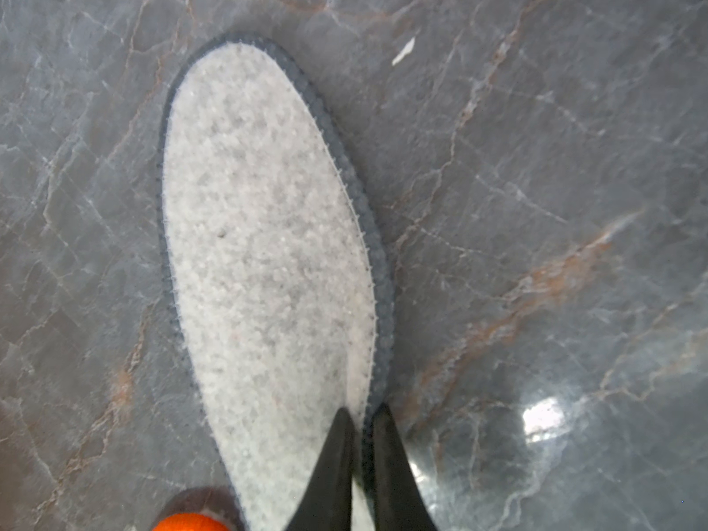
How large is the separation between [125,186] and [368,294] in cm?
10.2

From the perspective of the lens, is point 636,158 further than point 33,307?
No

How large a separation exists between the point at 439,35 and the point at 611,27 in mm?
43

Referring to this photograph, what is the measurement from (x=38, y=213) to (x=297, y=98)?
12.5 cm

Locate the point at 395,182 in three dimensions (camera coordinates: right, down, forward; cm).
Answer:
(1.3, -2.4, 9.1)

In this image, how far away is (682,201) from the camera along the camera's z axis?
0.07 m

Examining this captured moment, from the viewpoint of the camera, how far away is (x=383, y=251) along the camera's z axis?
89 millimetres

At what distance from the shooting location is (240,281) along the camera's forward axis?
101 millimetres

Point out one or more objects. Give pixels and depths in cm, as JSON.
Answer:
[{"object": "grey-white insole", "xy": [259, 240], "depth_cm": 9.7}, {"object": "desk", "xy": [572, 183], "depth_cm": 8.0}]

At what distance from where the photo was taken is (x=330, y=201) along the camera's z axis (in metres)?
0.09

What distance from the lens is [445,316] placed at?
91mm

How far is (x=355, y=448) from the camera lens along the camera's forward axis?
0.291 feet

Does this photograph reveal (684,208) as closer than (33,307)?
Yes

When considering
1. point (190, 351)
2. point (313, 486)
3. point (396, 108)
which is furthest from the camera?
point (190, 351)

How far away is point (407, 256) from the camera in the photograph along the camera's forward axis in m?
0.09

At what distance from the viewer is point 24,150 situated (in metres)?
0.13

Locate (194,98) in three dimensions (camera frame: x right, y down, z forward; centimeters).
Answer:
(-5.3, -5.2, 9.9)

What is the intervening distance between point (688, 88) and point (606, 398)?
0.254 ft
